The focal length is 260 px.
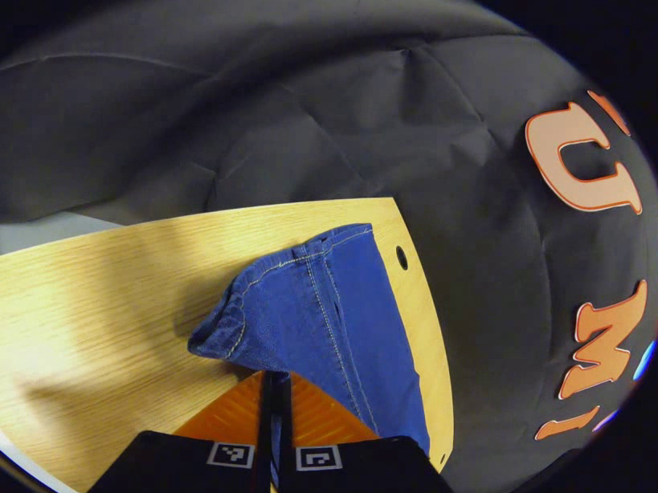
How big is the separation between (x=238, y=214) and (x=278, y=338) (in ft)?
0.417

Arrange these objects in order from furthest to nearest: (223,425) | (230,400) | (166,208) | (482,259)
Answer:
1. (166,208)
2. (482,259)
3. (230,400)
4. (223,425)

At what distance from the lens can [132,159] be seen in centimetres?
49.5

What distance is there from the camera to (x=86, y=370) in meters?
0.074

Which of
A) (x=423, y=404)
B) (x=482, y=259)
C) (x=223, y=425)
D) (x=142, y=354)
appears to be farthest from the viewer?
(x=482, y=259)

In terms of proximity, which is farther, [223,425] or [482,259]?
[482,259]

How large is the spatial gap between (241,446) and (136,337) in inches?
4.10

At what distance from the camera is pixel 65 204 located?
0.457 metres

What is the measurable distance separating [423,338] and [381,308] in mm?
247

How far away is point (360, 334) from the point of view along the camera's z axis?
30.4 cm

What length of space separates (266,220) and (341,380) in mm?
207

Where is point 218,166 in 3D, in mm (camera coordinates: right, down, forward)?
(-323, -285, 699)

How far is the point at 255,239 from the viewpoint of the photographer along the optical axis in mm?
224

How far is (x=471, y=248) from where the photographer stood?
627 mm

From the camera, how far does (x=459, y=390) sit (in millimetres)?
684

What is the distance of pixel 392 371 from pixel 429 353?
263mm

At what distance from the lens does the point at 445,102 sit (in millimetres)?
524

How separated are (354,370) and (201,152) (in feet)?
2.386

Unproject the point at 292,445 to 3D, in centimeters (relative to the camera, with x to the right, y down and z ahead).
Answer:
(-0.8, 7.5, 6.1)

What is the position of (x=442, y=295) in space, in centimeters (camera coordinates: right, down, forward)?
(34.4, 15.4, 70.6)

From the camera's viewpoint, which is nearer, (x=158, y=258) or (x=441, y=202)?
(x=158, y=258)

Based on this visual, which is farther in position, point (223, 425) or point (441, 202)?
point (441, 202)

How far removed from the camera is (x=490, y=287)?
0.597 meters
